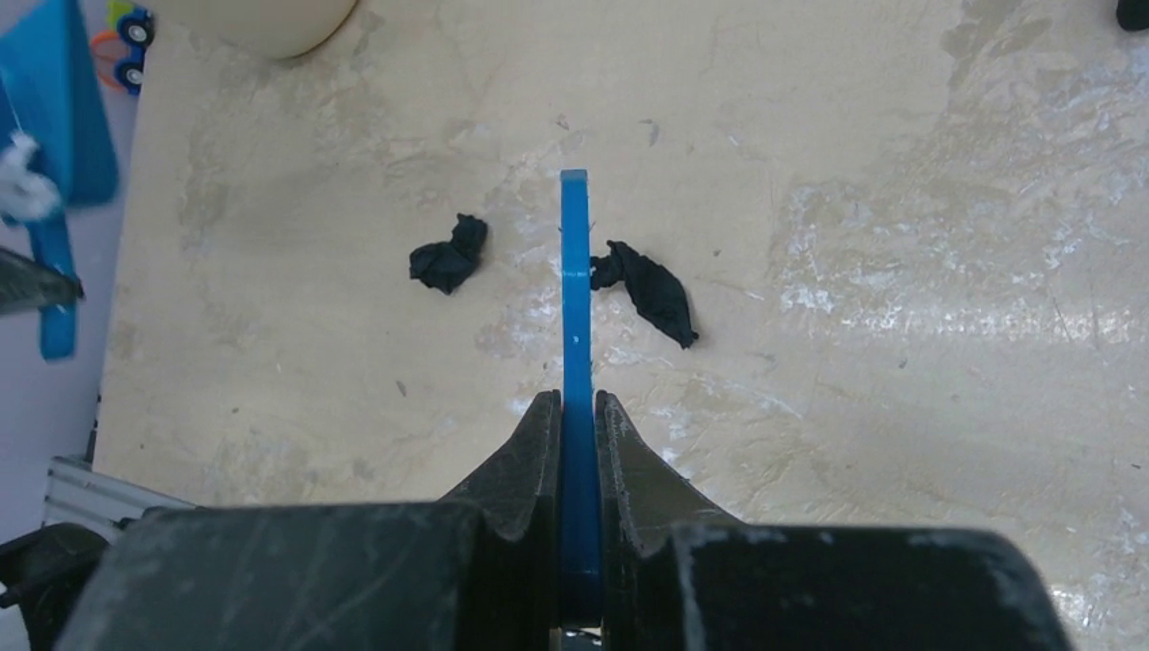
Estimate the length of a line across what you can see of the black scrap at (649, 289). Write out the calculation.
Physical span ≈ 3.3 cm
Edge pixels: (637, 310), (664, 267)
Span in pixels = √((664 − 637)² + (310 − 267)²) = 51 px
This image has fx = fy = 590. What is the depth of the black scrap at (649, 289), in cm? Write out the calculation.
Distance = focal length × physical span ÷ span in pixels = 590 × 3.3 ÷ 51 = 38.2 cm
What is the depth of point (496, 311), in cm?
43.4
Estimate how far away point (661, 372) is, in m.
0.377
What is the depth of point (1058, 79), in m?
0.298
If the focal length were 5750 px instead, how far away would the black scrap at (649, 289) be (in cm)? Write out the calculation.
Distance = focal length × physical span ÷ span in pixels = 5750 × 3.3 ÷ 51 = 372.1 cm
